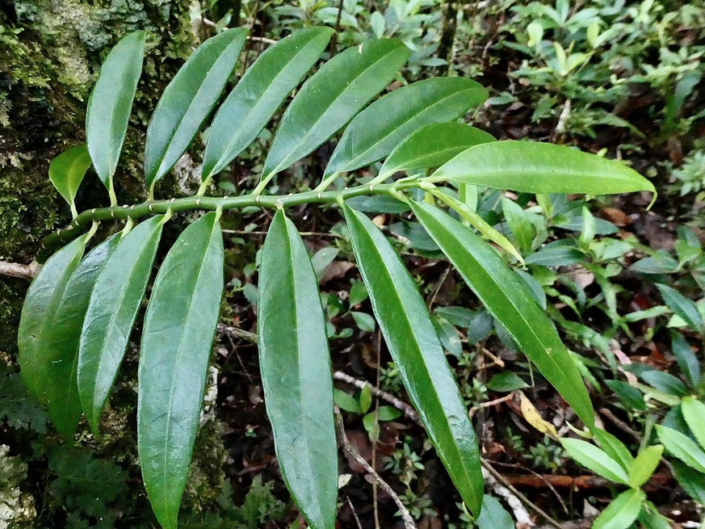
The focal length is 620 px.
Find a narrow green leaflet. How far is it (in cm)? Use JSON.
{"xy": [299, 379], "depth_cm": 17.9}
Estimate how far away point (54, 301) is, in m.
0.217
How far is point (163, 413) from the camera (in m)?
0.181
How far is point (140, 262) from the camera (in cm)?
20.5
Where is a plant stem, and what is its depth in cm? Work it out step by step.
Position in the image: (211, 205)
Endpoints: (44, 239), (417, 180)
Span in the image = sqrt((417 - 44)**2 + (239 - 180)**2) = 378 px
Physical span ~ 13.0 cm
Depth = focal length * physical span / span in the image = 620 * 13.0 / 378 = 21.3 cm
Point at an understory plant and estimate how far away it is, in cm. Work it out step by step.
Position in the image: (287, 296)
Endpoints: (23, 322), (634, 172)
Span in the image = sqrt((634 - 23)**2 + (322 - 172)**2) = 629 px
Physical span ~ 19.9 cm
Depth = focal length * physical span / span in the image = 620 * 19.9 / 629 = 19.6 cm
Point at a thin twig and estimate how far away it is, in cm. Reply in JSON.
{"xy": [399, 503], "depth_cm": 26.1}
